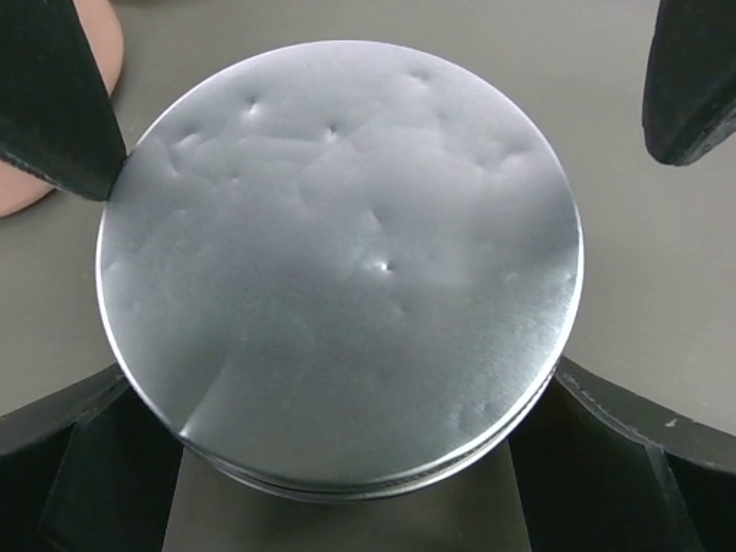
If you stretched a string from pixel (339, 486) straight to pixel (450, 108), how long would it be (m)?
I get 0.07 metres.
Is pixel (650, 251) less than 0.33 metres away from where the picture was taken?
yep
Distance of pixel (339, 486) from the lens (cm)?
Somewhere near 8 centimetres.
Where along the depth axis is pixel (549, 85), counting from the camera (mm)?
It's 185 millimetres away.
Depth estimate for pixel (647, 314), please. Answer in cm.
Roughly 16 centimetres.
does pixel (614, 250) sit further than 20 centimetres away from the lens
nope
